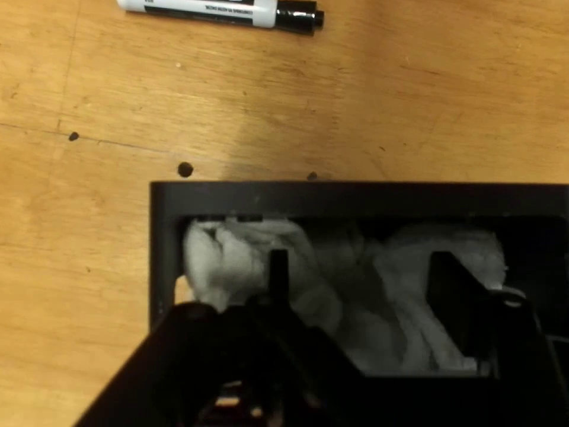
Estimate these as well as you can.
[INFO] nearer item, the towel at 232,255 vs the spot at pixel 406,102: The towel at 232,255
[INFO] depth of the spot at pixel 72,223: 26.2 centimeters
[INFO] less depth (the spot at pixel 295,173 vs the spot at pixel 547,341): The spot at pixel 547,341
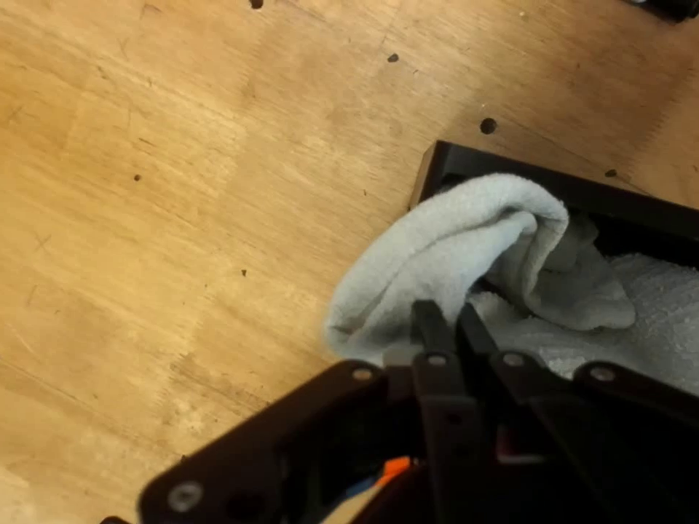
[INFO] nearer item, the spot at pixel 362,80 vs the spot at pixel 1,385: The spot at pixel 362,80
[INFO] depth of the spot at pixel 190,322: 36.1 centimeters
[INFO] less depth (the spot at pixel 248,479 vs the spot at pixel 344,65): The spot at pixel 248,479
